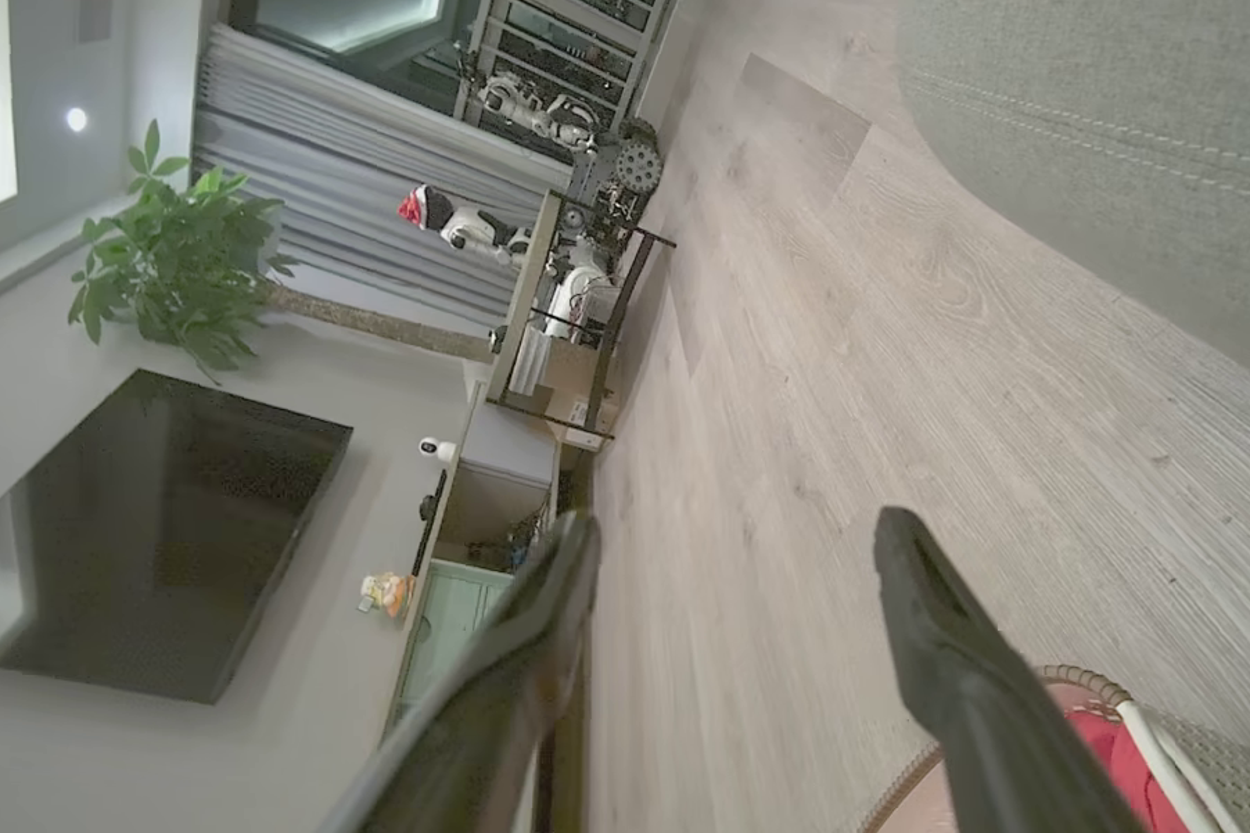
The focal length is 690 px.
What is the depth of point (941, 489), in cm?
80.2
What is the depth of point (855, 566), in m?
0.912
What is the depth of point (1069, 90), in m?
0.273
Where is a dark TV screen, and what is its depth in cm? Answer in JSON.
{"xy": [124, 532], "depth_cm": 208.2}
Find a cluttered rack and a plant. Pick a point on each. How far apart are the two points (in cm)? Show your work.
Cluttered rack: pixel (579, 283), depth: about 325.7 cm
Plant: pixel (179, 269), depth: about 311.4 cm
Offset across the image: about 180.3 cm
Depth offset = 325.7 - 311.4 = 14.3 cm
Straight-line distance = sqrt(offset across the image^2 + depth offset^2) = sqrt(180.3^2 + 14.3^2) = 180.9 cm
